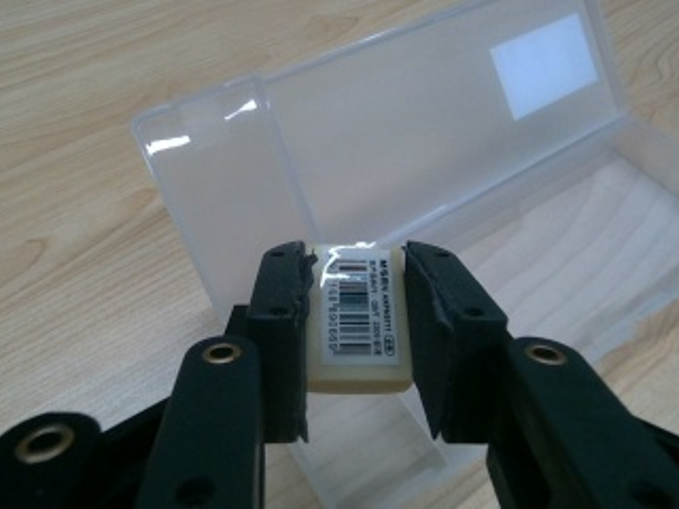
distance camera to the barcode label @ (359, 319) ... 10cm
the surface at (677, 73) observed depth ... 28cm
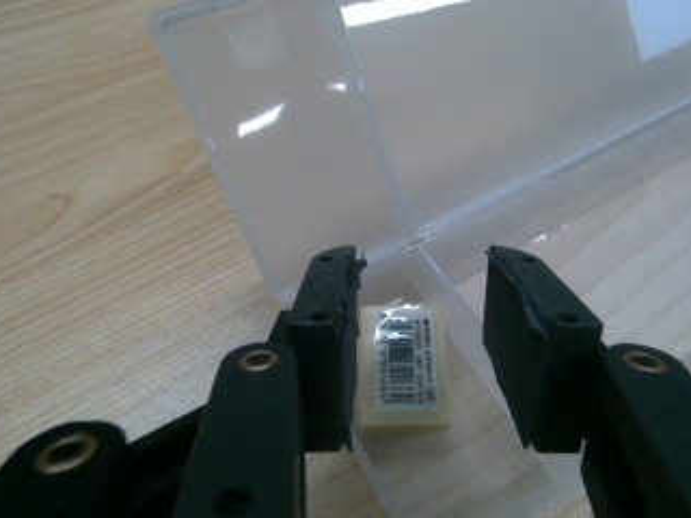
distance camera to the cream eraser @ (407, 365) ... 12cm
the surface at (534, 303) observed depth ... 8cm
